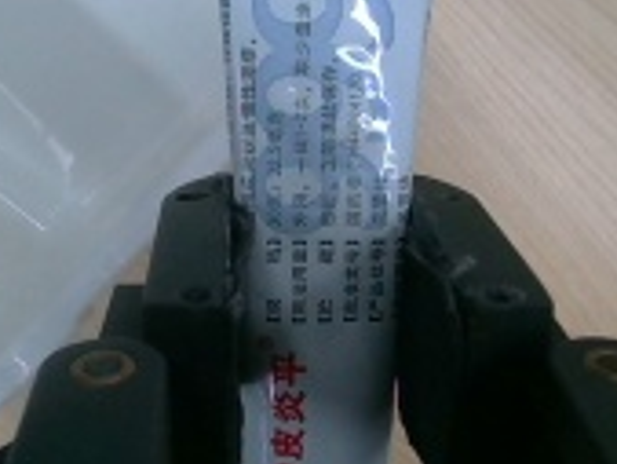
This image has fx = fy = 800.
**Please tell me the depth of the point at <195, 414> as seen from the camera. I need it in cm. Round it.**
8 cm.

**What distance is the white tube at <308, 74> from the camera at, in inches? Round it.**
3 in.

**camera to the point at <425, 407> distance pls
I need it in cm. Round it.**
9 cm.

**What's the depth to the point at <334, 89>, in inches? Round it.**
3 in.

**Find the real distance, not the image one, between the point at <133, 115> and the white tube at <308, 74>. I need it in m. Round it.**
0.18 m.

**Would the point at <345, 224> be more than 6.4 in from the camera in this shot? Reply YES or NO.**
NO.

